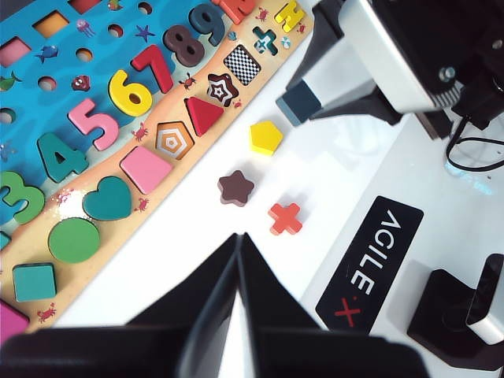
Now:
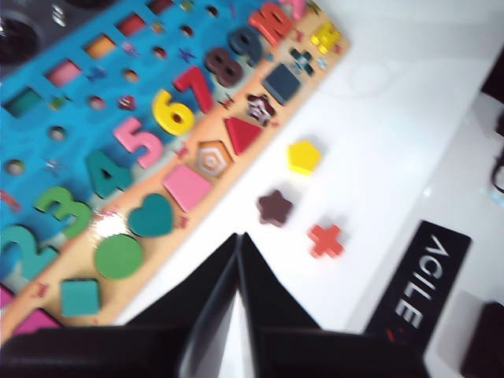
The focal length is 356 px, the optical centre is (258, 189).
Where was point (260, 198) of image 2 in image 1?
[221, 179]
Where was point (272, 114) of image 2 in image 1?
[235, 94]
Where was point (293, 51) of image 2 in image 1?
[256, 30]
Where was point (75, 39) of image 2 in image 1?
[26, 16]
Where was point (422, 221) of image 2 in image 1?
[378, 197]
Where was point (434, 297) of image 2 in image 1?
[385, 266]
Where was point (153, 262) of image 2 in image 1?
[114, 244]
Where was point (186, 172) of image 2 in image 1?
[144, 153]
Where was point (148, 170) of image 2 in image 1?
[104, 152]
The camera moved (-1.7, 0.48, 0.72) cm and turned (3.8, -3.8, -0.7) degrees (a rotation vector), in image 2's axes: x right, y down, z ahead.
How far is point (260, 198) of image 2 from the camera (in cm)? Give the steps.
In image 1: (221, 179)
Lens distortion: small
Corrected for the turn = (221, 179) rotated by (-3.8, 3.8, 0.7) degrees = (245, 202)
Disparity in x = 245 − 260 = -15 px
Pixels from centre = 245 − 258 = -13 px
Depth = (focal length × move right − pixels from centre × move ahead) ÷ disparity = (356 × (-1.7) − (-13) × 0.72) ÷ (-15) = (-605.2 − (-9.36)) ÷ (-15) = -595.84 ÷ (-15) = 39.7 cm
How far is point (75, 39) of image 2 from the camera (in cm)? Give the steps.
In image 1: (26, 16)
Lens distortion: small
Corrected for the turn = (26, 16) rotated by (-3.8, 3.8, 0.7) degrees = (66, 48)
Disparity in x = 66 − 75 = -9 px, too small to triangulate
Depth by eye ≈ 37.0 cm
